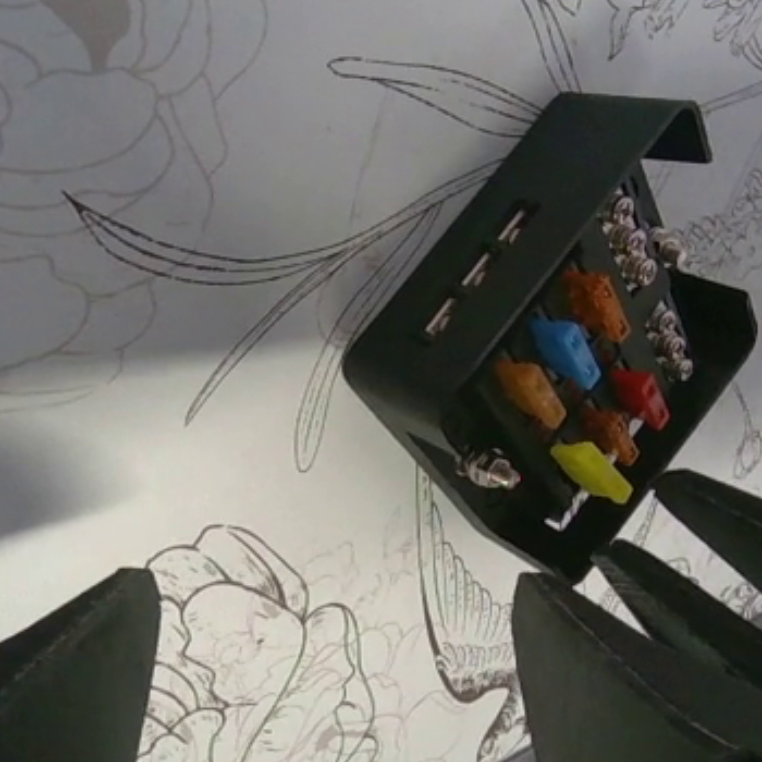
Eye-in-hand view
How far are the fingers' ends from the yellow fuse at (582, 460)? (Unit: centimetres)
8.2
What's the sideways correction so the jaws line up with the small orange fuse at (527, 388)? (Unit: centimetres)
right: 4.5
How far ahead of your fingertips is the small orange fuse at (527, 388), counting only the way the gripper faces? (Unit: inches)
1.9
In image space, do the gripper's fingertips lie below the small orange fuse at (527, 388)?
yes
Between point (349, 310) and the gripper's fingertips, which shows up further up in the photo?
point (349, 310)
